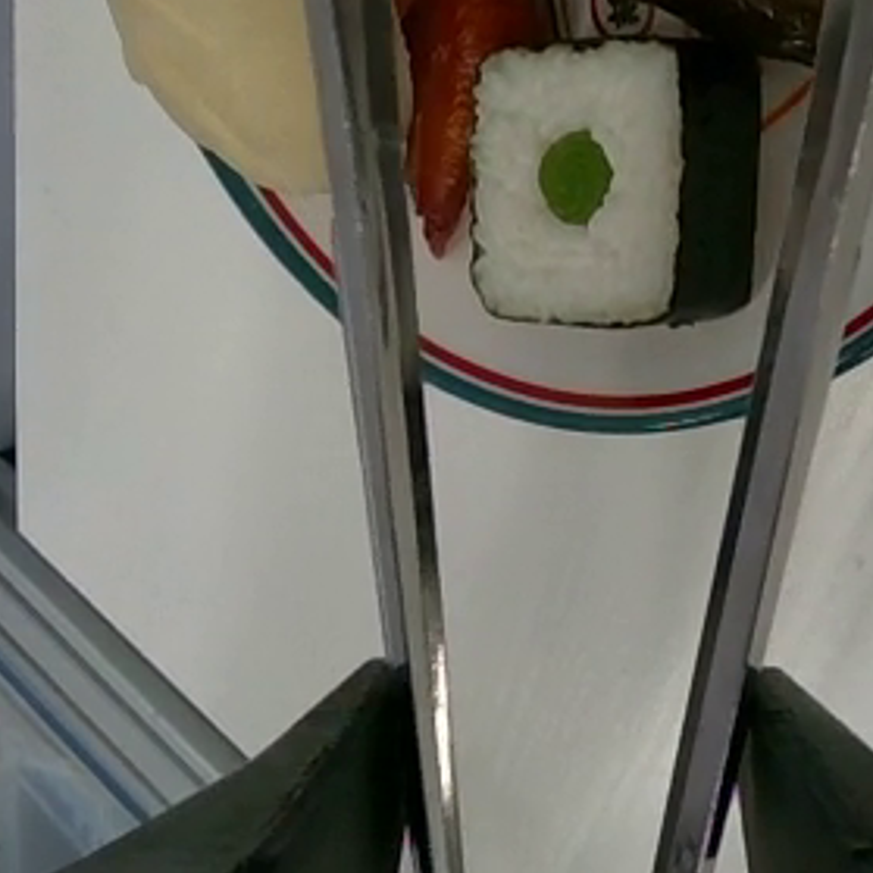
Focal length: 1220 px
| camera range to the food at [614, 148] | 175 mm |
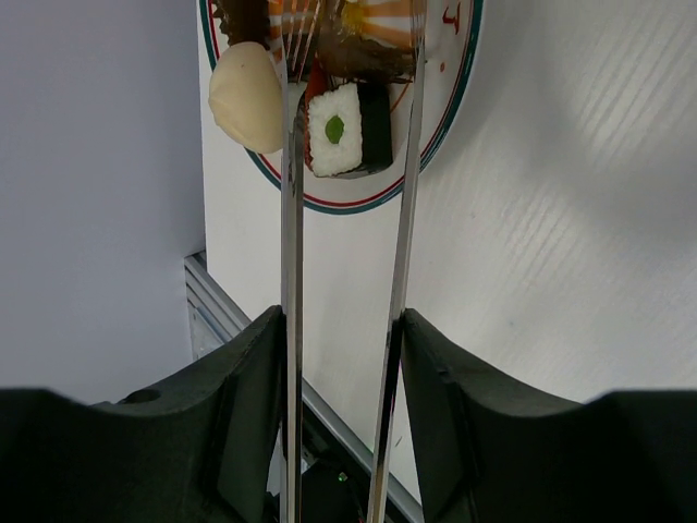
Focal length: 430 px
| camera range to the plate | 164 mm |
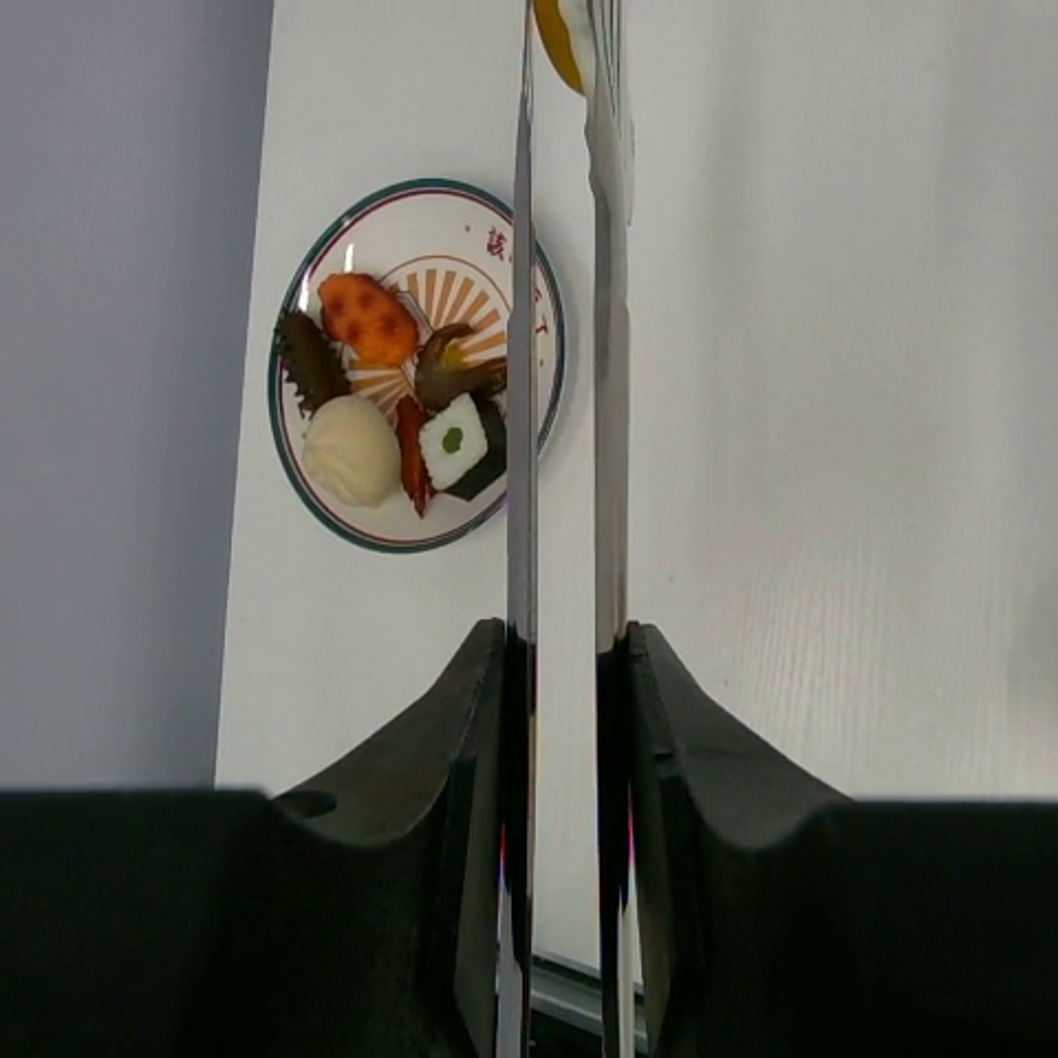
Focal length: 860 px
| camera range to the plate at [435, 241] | 468 mm |
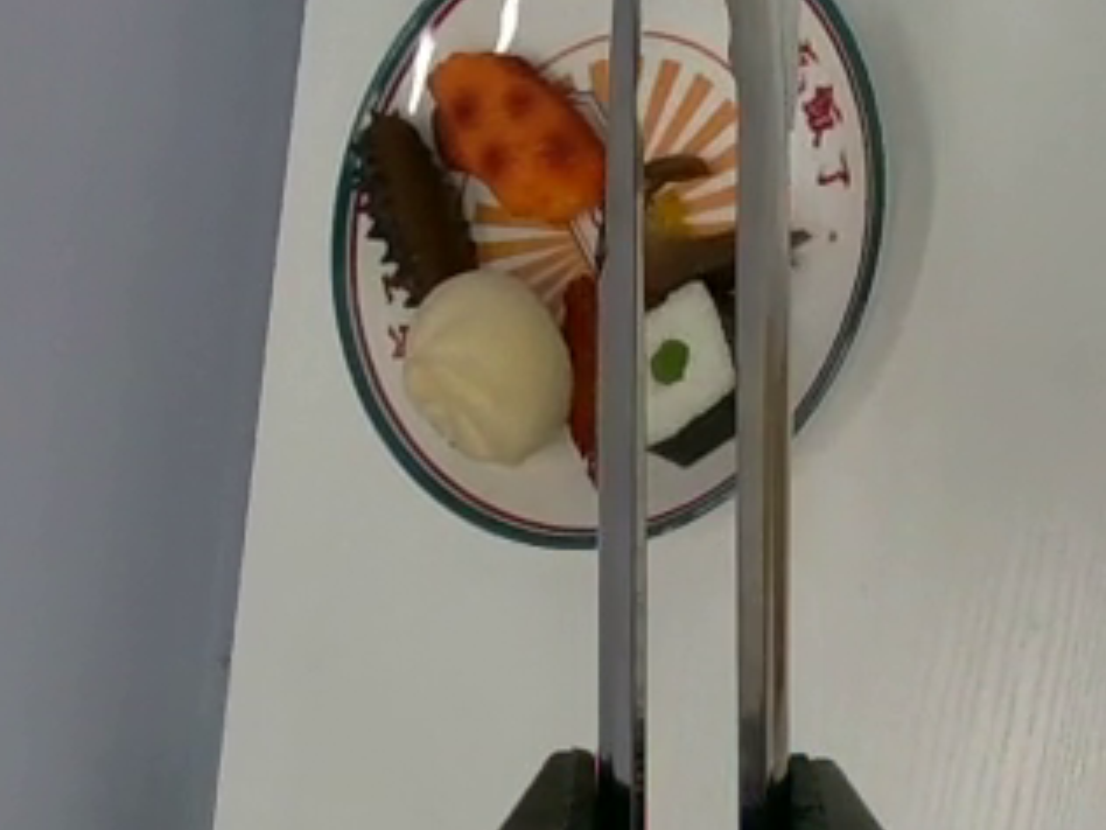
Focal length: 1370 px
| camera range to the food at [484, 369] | 403 mm |
